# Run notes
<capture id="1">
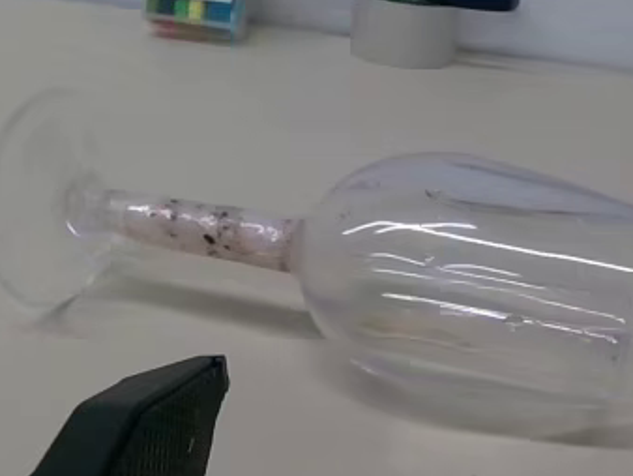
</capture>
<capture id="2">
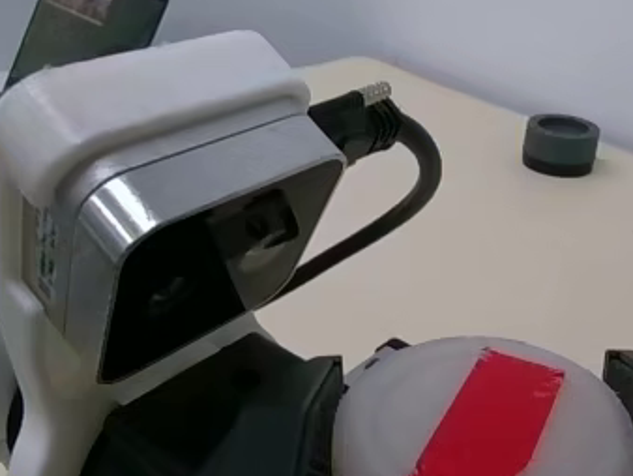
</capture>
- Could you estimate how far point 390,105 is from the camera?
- 159mm
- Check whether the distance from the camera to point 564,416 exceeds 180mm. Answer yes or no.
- no
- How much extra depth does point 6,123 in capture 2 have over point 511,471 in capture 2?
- 32mm
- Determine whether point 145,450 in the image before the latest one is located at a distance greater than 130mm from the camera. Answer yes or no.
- no
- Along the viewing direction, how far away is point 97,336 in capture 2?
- 121mm
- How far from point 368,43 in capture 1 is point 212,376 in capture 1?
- 527mm
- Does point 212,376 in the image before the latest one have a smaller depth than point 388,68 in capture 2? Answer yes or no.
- yes
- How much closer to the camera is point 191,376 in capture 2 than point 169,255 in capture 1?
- 123mm
